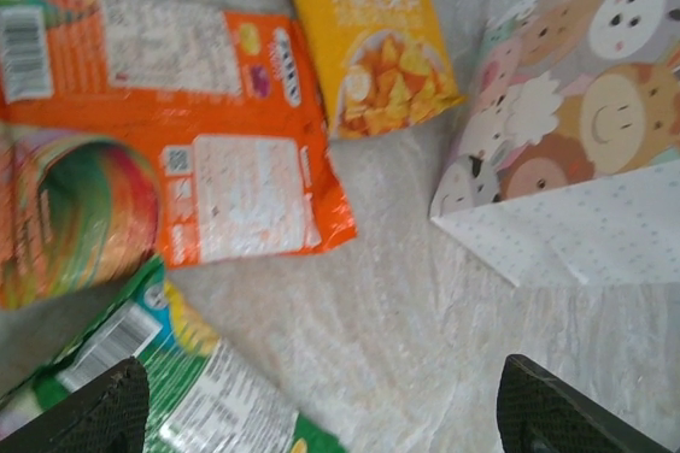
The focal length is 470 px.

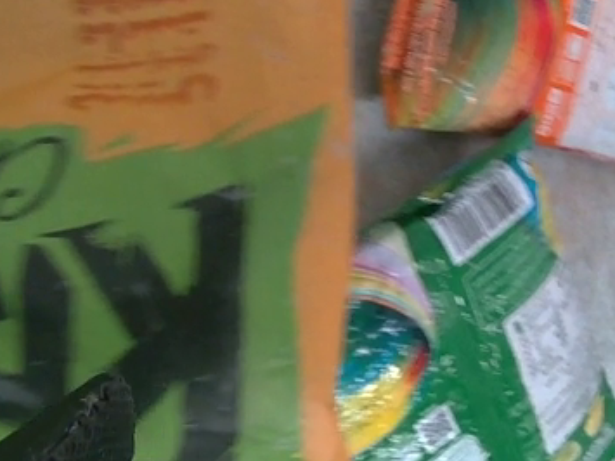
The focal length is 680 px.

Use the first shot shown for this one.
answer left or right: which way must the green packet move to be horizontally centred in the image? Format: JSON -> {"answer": "right"}
